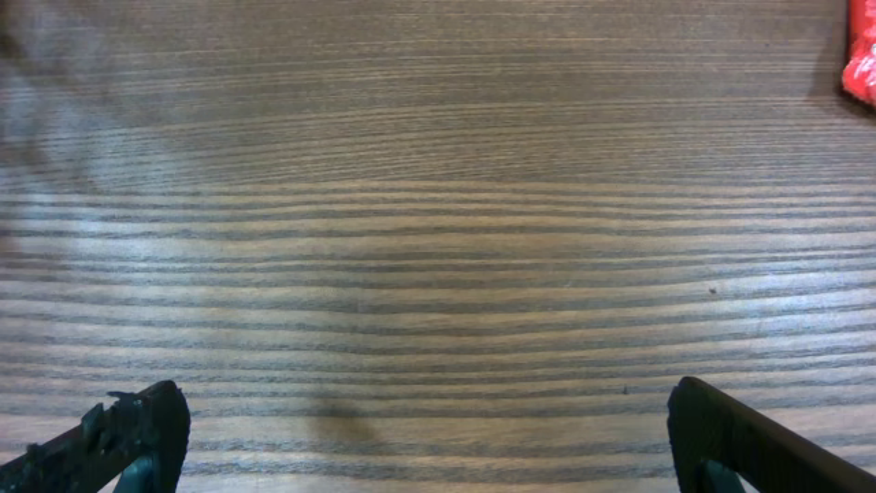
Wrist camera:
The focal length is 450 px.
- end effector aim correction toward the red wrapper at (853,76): right 205 mm; up 52 mm
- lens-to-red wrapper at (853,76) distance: 219 mm
